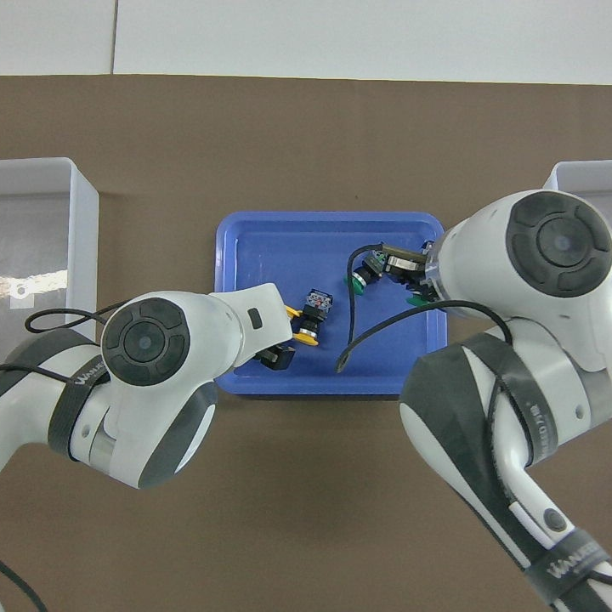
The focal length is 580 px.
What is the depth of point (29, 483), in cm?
82.5
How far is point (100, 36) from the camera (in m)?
0.935
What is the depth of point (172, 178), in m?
0.900
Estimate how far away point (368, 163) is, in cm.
90.9
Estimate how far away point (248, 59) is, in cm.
93.5
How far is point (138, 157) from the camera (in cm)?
90.8
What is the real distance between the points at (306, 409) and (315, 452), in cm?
6.4
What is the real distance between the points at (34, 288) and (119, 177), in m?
0.210
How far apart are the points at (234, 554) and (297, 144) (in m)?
0.620
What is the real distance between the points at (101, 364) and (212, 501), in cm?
40.0
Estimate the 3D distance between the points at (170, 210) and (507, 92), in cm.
56.2
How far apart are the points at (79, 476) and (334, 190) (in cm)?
55.9
